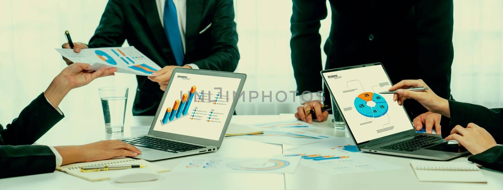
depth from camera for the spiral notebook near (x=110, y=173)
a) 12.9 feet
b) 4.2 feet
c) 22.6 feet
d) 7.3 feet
b) 4.2 feet
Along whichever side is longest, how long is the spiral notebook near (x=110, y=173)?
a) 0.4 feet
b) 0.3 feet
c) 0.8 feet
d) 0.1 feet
c) 0.8 feet
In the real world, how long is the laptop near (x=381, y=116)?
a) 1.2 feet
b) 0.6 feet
a) 1.2 feet
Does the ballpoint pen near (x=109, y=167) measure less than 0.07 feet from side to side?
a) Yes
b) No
a) Yes
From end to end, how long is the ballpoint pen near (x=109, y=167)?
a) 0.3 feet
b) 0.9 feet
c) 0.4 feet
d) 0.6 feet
c) 0.4 feet
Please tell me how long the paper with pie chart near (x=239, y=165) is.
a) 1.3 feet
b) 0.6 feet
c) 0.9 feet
c) 0.9 feet
